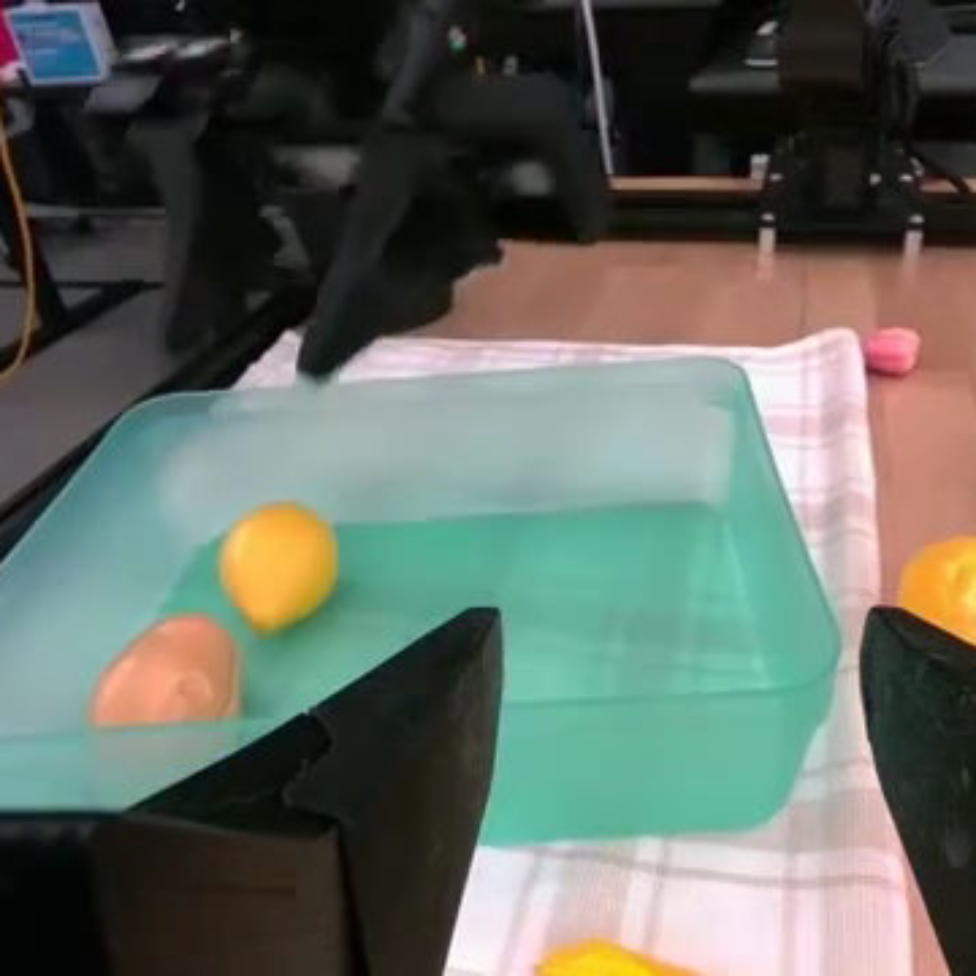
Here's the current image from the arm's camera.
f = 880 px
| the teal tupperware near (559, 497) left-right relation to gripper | left |
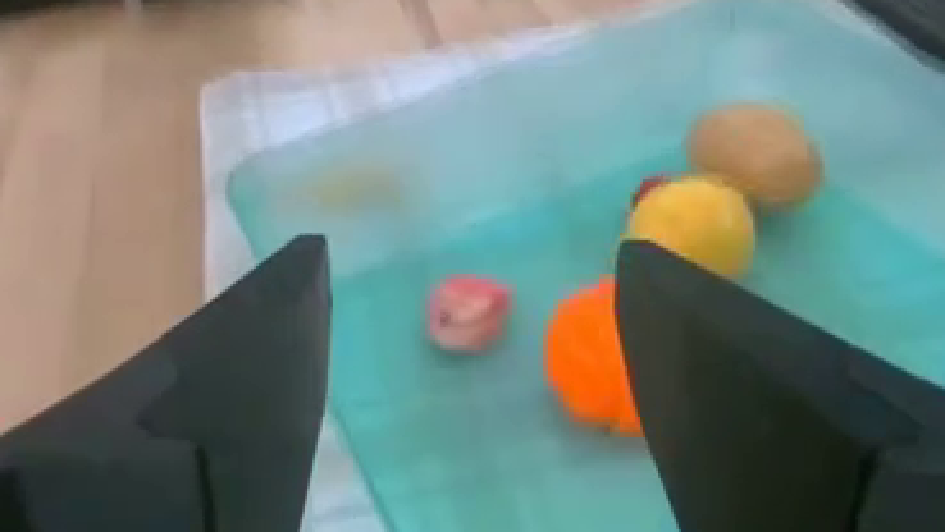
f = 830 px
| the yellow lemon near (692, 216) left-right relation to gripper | right |
